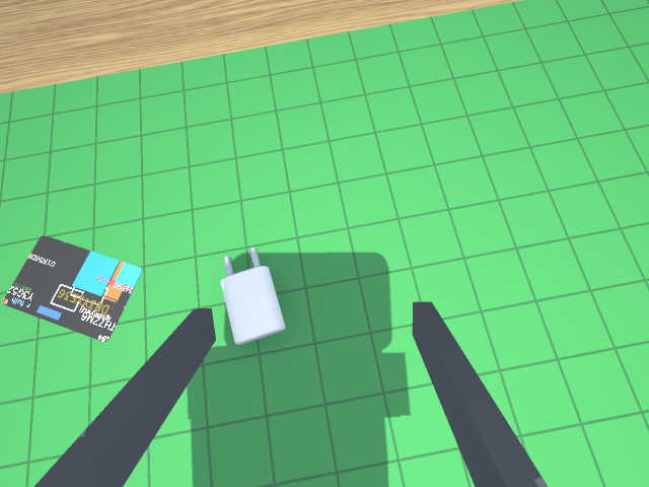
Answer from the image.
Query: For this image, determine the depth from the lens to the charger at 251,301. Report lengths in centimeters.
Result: 21.9 cm
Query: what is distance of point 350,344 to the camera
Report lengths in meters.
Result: 0.224 m
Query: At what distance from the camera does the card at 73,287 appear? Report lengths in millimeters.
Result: 243 mm
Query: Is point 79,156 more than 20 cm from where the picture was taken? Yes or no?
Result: Yes
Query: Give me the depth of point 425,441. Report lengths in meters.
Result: 0.205 m
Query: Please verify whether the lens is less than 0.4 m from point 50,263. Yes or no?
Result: Yes
